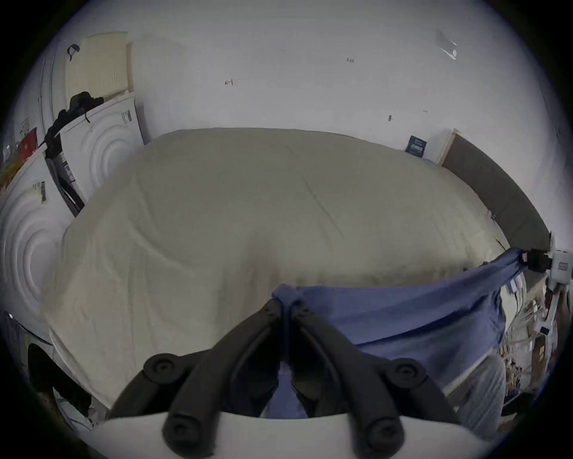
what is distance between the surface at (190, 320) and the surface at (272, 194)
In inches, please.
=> 12.0 inches
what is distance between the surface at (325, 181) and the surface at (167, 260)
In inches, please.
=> 16.5 inches
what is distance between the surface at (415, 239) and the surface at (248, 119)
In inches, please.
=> 38.8 inches
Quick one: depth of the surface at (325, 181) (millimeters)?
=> 447 millimeters
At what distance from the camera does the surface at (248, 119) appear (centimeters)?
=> 83.1 centimeters
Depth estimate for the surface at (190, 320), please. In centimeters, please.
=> 19.3 centimeters
